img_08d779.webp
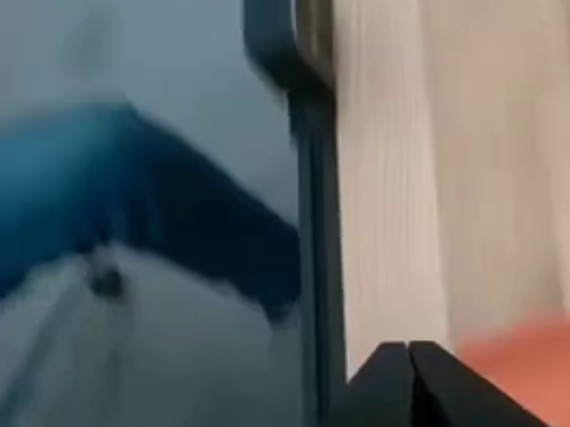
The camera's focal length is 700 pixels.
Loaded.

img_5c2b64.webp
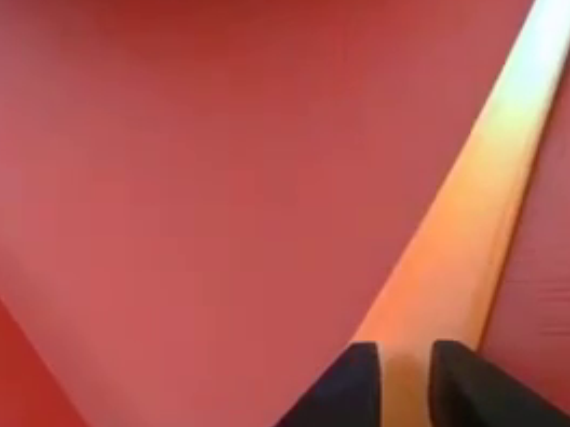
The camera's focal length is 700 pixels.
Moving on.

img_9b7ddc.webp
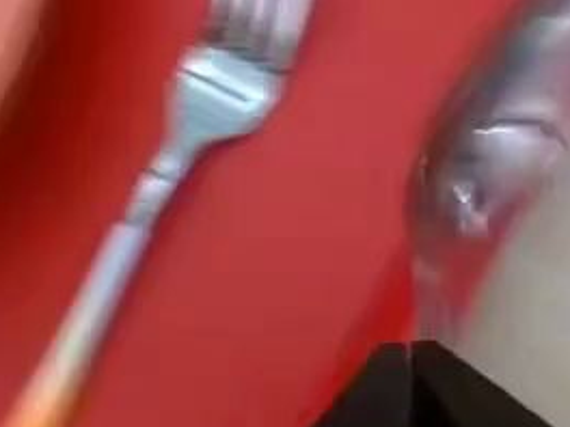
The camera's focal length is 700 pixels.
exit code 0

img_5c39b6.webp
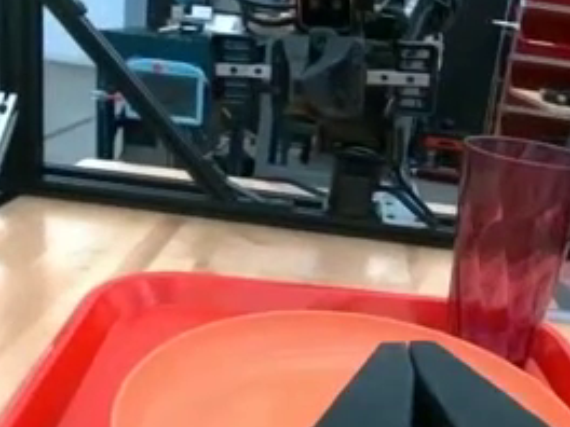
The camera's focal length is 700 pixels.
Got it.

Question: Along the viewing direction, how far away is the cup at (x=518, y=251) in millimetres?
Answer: 437mm or so.

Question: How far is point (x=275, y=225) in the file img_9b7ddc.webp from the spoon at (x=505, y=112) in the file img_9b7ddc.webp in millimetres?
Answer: Roughly 67mm.

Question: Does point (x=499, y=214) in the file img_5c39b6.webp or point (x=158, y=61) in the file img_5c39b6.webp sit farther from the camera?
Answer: Farther: point (x=158, y=61) in the file img_5c39b6.webp

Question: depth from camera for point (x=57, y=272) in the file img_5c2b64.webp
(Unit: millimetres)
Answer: Point (x=57, y=272) in the file img_5c2b64.webp sits about 148mm away.

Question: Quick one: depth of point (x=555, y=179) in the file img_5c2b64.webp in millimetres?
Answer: Roughly 103mm from the viewpoint.

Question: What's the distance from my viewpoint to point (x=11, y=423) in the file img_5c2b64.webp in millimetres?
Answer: I'd estimate 134mm.

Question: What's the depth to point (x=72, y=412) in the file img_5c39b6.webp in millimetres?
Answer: The camera is 388mm from point (x=72, y=412) in the file img_5c39b6.webp.

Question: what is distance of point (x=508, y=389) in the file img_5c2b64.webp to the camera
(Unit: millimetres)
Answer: Approximately 83mm.

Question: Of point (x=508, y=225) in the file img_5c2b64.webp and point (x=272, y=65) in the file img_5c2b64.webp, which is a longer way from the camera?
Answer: It's point (x=272, y=65) in the file img_5c2b64.webp.

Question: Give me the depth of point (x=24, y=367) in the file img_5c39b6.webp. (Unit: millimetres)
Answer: Estimated at 432mm.

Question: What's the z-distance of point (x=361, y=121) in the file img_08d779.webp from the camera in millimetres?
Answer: I'd say 327mm.

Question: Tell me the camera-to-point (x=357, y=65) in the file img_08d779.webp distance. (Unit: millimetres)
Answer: The depth is 338mm.

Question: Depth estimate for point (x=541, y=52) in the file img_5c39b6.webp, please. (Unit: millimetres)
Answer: Roughly 3617mm from the viewpoint.

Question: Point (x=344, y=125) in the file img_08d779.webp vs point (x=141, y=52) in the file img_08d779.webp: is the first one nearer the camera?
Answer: Yes.

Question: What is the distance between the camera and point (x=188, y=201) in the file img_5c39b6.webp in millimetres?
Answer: It's 751mm away.

